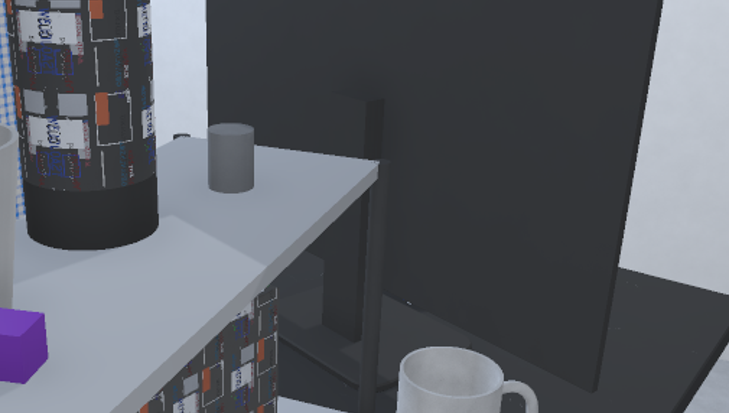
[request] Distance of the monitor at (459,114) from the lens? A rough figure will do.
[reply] about 850 millimeters
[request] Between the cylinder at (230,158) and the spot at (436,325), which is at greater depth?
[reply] the spot at (436,325)
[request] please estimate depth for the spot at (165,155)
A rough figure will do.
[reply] about 757 millimeters
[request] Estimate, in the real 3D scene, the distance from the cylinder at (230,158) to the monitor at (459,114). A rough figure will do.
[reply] about 269 millimeters
